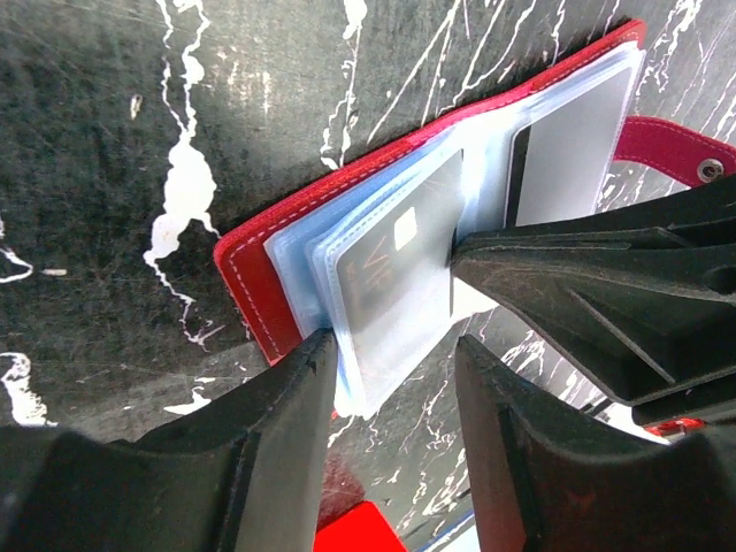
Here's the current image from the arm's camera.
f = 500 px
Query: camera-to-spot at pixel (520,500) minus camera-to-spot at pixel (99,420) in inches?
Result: approx. -2.7 inches
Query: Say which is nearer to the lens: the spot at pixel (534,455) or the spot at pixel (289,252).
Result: the spot at pixel (534,455)
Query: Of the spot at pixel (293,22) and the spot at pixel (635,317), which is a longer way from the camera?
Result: the spot at pixel (635,317)
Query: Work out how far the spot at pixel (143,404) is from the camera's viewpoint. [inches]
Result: approx. 5.4 inches
